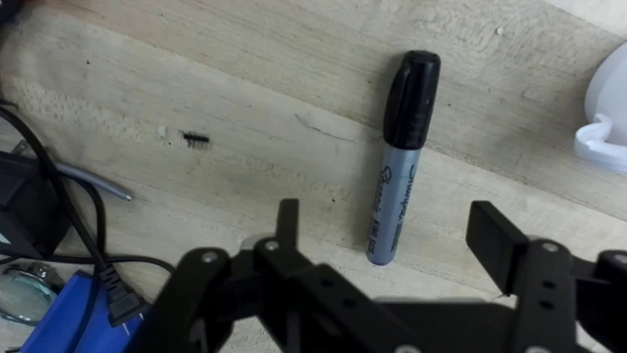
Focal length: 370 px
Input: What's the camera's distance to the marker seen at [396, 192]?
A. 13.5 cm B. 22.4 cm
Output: B
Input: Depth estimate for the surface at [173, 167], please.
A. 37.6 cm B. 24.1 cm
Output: B
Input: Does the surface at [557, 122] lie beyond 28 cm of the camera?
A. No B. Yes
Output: A
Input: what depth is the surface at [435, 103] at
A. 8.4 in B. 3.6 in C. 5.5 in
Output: A
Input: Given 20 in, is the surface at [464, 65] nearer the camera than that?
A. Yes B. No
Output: A
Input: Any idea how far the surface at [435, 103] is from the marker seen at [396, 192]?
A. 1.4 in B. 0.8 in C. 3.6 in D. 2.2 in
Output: D
